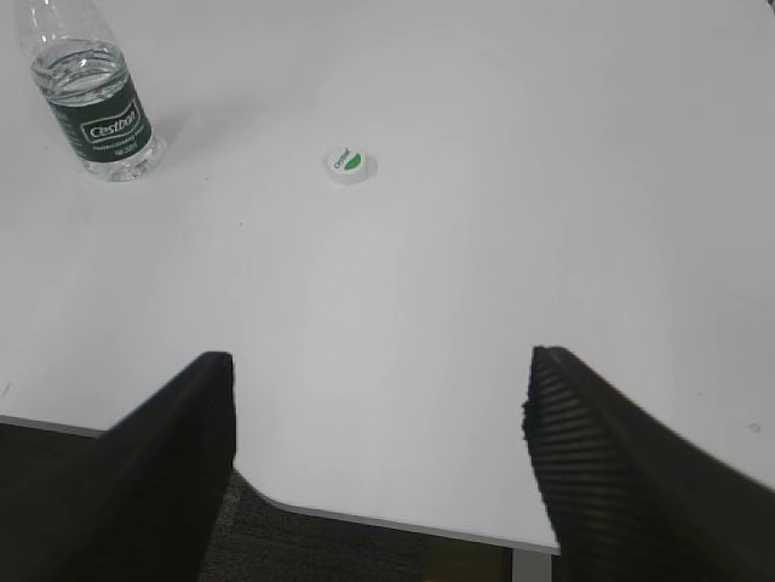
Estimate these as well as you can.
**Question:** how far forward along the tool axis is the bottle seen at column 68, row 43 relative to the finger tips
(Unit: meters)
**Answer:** 0.288 m

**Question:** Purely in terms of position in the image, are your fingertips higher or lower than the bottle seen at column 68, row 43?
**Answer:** lower

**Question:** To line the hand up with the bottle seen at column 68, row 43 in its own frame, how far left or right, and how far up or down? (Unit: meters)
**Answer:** left: 0.184 m, up: 0.048 m

